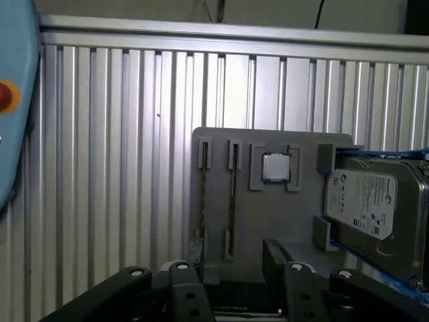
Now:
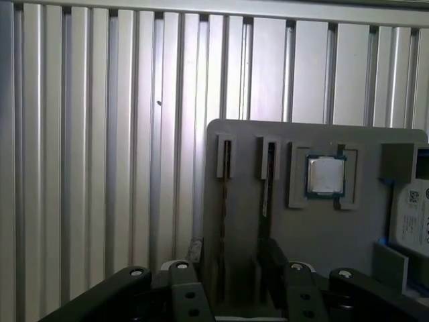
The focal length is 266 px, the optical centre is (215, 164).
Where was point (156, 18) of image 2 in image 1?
[156, 55]
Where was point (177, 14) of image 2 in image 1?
[171, 52]
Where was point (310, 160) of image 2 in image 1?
[265, 156]
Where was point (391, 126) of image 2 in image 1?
[327, 131]
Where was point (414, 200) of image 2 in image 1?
[335, 184]
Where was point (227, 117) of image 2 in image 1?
[207, 126]
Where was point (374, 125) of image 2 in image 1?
[314, 131]
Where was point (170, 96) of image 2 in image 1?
[166, 111]
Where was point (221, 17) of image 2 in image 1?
[202, 54]
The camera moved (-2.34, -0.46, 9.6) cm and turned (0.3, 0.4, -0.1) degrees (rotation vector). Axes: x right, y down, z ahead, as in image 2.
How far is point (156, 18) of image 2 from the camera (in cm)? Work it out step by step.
Match in image 1: (156, 55)
Lens distortion: small
With the camera's turn undone = (156, 55) rotated by (-0.3, -0.4, 0.1) degrees = (154, 56)
Shift in y = 56 - 18 = 38 px
Pixels from centre = 56 - 164 = -108 px
Depth = (focal length × move down - pixels from centre × move ahead) / shift = (266 × (-0.46) - (-108) × 9.6) / 38 = (-122.36 - (-1036.8)) / 38 = 914.44 / 38 = 24.1 cm
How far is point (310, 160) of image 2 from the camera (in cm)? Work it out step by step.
Match in image 1: (265, 156)
Lens distortion: small
With the camera's turn undone = (265, 156) rotated by (-0.3, -0.4, 0.1) degrees = (263, 157)
Shift in x = 263 - 310 = -47 px
Pixels from centre = 263 - 215 = 48 px
Depth = (focal length × move right - pixels from centre × move ahead) / shift = (266 × (-2.34) - 48 × 9.6) / (-47) = (-622.44 - 460.8) / (-47) = -1083.24 / (-47) = 23.0 cm
